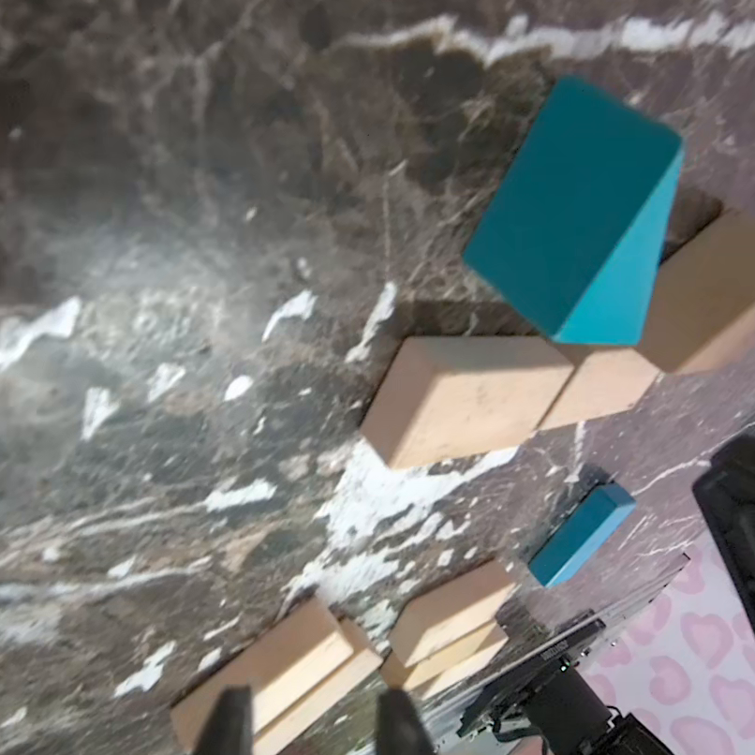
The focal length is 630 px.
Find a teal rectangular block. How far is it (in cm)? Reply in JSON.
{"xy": [564, 245], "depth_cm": 12.3}
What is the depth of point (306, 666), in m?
0.209
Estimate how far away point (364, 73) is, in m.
0.100
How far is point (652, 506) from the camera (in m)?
0.437
